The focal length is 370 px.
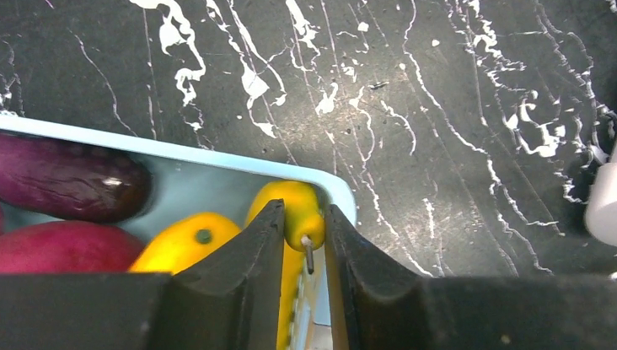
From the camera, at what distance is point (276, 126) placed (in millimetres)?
235

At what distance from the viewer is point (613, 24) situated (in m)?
0.240

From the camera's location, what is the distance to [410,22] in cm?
23.5

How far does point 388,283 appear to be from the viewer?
0.235 ft

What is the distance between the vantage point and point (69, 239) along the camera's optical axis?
17.3 cm

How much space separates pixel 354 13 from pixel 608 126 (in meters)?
0.189

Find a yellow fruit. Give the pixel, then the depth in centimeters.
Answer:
(300,202), 14.4 centimeters

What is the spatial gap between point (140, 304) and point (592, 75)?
304 millimetres

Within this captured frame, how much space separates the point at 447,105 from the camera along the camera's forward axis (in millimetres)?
238

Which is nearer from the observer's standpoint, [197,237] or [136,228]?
[197,237]

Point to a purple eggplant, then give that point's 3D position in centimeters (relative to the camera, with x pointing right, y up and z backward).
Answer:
(50, 182), at (-13.5, -0.4, -19.0)

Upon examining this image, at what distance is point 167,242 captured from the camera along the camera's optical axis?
16.3 centimetres

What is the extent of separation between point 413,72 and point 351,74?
4.1 centimetres

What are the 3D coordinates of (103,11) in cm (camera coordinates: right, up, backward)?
(-13.0, 10.4, -22.8)

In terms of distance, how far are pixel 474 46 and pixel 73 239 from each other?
10.16 inches

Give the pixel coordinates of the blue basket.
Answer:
(211, 160)

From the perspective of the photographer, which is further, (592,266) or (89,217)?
(592,266)

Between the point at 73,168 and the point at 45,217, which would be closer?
the point at 73,168

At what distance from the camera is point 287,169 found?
0.154 m

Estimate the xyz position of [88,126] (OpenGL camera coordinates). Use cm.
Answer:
(-14.0, 3.1, -23.0)
